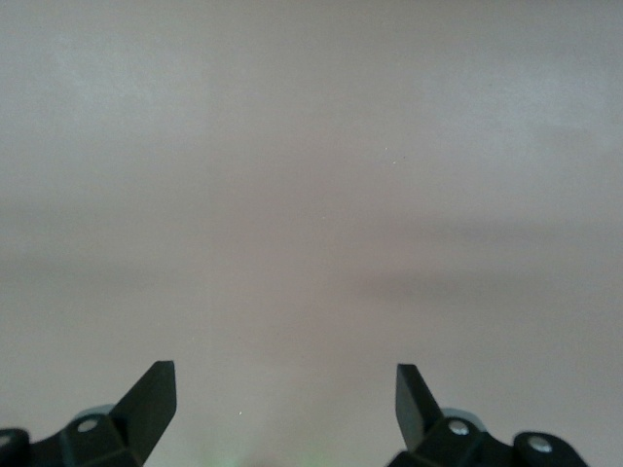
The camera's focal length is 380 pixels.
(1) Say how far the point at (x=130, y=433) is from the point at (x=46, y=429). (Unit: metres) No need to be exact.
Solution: Best guess: 0.70 metres.
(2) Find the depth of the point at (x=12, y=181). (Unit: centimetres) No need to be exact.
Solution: It's roughly 53 centimetres from the lens.
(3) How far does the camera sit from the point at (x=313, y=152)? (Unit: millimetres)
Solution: About 533 millimetres.
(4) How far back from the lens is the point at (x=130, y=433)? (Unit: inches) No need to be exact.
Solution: 5 inches.
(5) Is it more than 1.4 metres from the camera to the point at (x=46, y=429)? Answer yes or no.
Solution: no
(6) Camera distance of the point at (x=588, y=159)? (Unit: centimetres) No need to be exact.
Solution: I'd say 54 centimetres.
